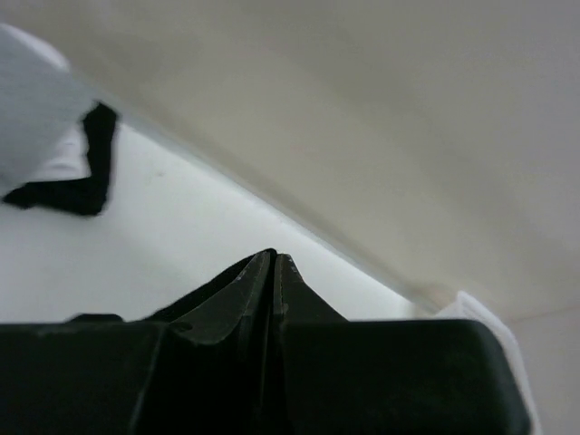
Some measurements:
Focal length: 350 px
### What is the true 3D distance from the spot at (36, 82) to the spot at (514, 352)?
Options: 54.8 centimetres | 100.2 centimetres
100.2 centimetres

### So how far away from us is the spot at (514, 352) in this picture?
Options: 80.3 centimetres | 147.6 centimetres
80.3 centimetres

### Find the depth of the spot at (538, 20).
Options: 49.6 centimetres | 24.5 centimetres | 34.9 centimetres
34.9 centimetres

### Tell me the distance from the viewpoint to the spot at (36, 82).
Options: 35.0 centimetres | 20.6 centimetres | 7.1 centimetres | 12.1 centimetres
35.0 centimetres

